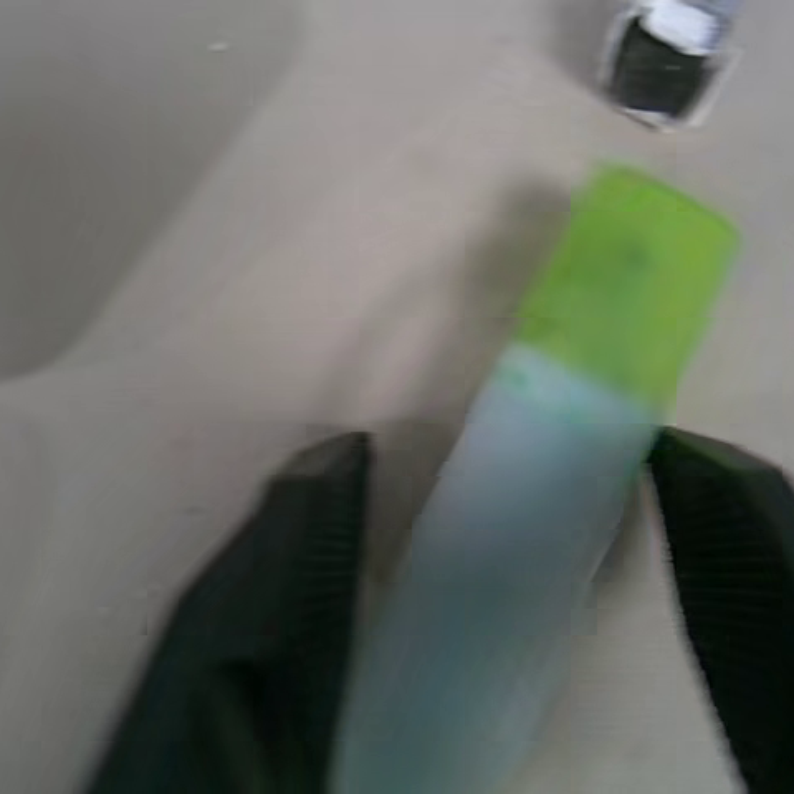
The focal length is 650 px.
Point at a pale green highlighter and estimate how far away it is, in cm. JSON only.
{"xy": [459, 662], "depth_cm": 8.5}
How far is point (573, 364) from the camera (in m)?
0.10
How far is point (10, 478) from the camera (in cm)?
10.1
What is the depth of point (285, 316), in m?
0.12
